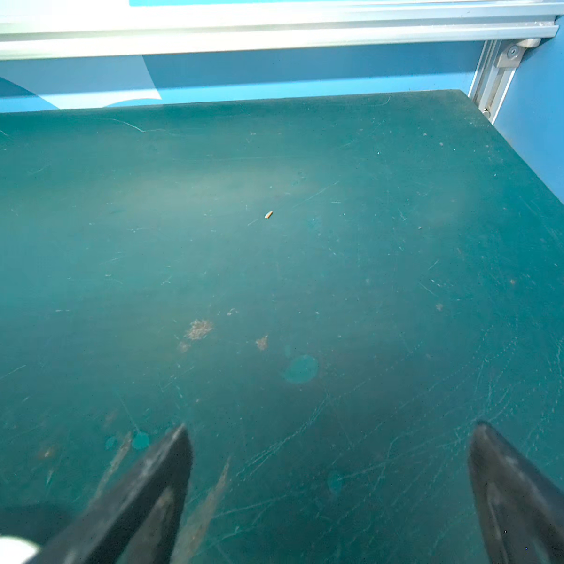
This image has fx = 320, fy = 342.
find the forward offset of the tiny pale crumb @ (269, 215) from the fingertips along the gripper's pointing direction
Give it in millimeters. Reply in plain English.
The along-axis distance from the fingertips to the tiny pale crumb @ (269, 215) works out to 188 mm.
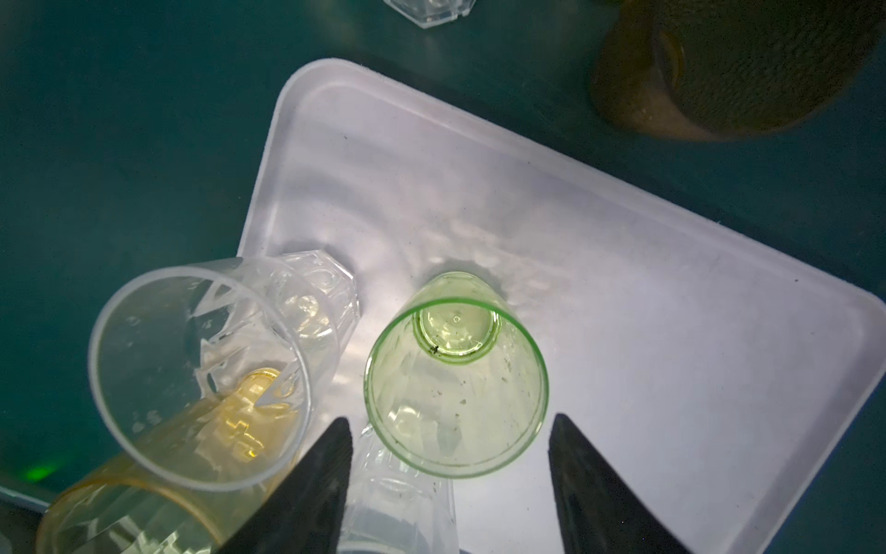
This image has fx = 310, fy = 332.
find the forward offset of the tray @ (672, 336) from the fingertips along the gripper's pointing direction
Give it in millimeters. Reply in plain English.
The along-axis distance from the fingertips to the tray @ (672, 336) works out to 95 mm.
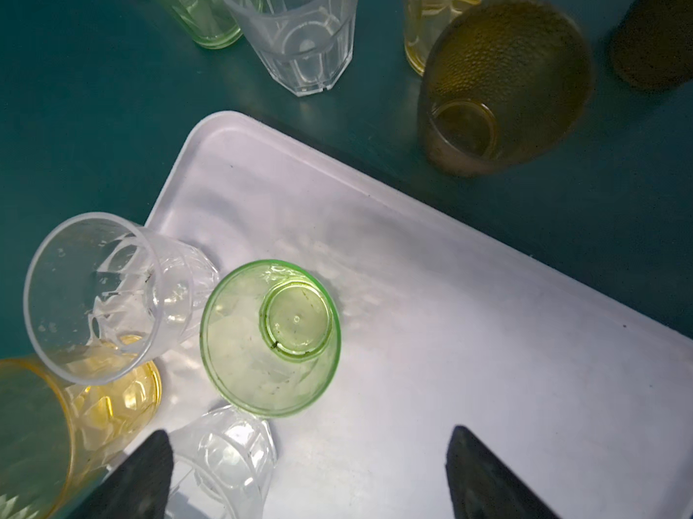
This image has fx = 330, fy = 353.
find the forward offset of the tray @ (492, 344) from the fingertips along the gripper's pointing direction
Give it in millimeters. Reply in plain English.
The along-axis distance from the fingertips to the tray @ (492, 344) works out to 112 mm.
